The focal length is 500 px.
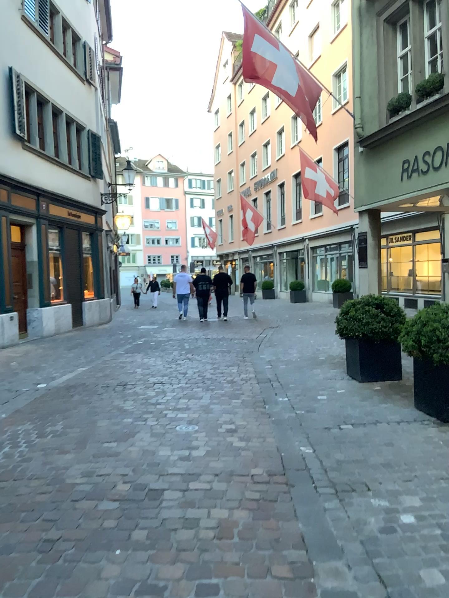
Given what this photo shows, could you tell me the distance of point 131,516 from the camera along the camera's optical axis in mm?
2631

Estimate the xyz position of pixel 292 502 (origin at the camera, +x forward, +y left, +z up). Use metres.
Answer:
(2.84, -0.39, -1.20)

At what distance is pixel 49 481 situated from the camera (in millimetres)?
3131

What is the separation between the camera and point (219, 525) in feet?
8.37

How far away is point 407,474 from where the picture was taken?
317 centimetres

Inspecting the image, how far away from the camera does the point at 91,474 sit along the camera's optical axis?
10.5ft

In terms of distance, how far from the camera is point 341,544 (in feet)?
7.87

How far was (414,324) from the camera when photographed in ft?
14.6

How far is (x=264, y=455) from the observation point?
3561 mm

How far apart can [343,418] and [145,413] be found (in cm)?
179

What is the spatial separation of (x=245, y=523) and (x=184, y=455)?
40.1 inches

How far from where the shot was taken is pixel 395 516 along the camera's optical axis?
2.64m

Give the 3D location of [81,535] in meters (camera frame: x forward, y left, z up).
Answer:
(2.44, 0.69, -1.19)

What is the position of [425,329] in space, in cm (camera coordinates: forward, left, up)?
(413, -167, -31)
